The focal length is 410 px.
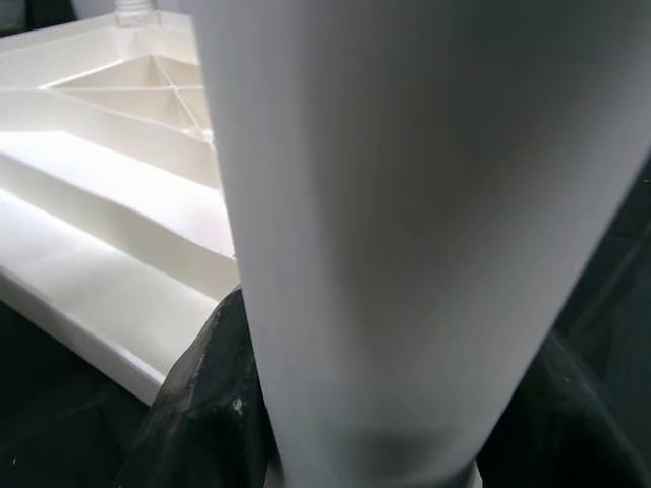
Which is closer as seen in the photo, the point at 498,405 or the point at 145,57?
the point at 498,405

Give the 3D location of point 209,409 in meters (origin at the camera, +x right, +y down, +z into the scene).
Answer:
(-0.016, 0.023, 0.055)

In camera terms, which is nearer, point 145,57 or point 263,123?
point 263,123

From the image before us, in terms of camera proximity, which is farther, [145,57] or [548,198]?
[145,57]

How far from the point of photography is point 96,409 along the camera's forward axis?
148mm

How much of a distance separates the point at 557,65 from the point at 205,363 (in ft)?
0.19

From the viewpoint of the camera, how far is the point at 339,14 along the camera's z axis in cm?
4.0

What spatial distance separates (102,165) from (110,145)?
0.02m

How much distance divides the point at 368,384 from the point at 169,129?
23.0 cm

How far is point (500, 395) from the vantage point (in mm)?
57

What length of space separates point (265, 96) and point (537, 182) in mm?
33

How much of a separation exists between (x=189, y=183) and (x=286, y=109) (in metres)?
0.20

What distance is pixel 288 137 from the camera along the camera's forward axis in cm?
4.8

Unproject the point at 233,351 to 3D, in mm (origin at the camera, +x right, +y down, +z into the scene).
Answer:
(-14, 17, 61)

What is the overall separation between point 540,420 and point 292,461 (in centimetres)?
3.7

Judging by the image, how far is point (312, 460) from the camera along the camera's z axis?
61mm

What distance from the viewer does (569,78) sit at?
4.2 centimetres

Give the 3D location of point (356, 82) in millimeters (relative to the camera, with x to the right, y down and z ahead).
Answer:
(3, -17, 43)

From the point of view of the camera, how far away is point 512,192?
48 millimetres

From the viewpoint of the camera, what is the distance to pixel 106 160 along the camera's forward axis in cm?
24.6

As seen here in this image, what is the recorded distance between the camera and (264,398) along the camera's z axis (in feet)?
0.20
